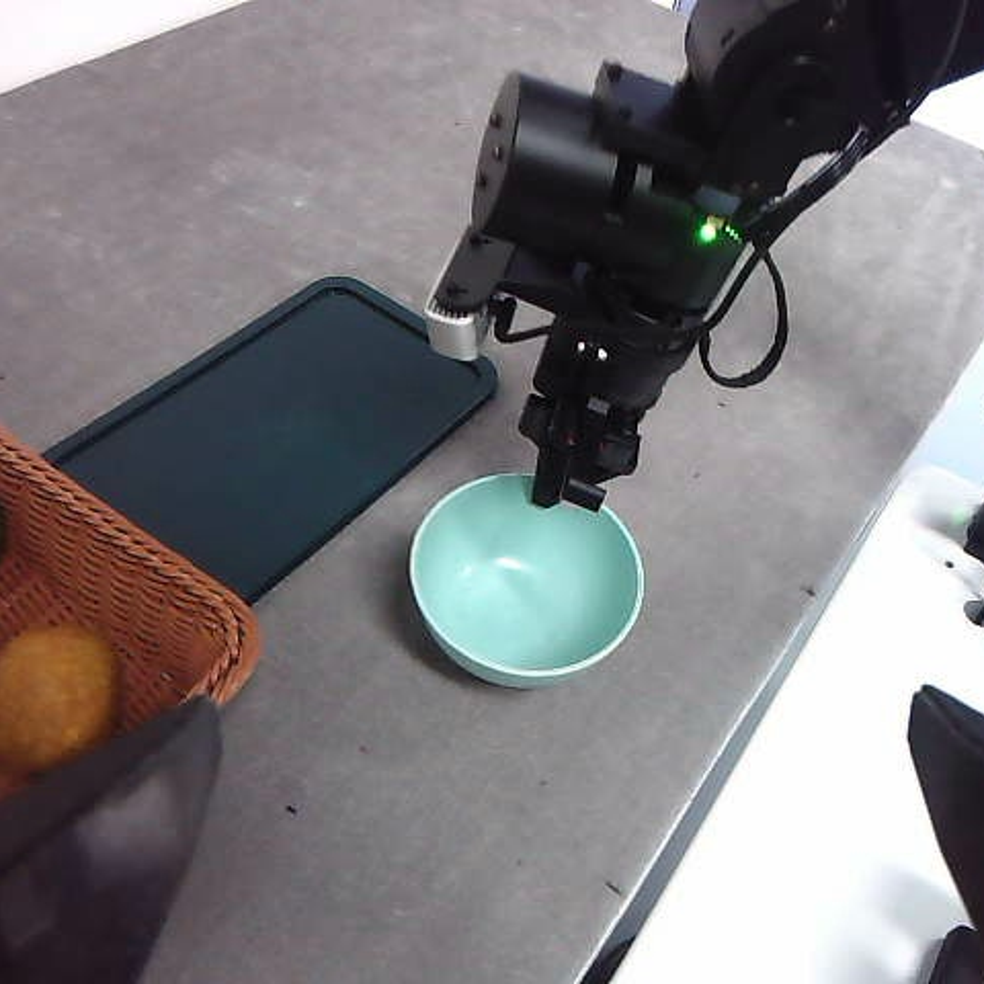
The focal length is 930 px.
[request] how far the golden oval fruit from gripper fingers
[reply] 37.5 cm away.
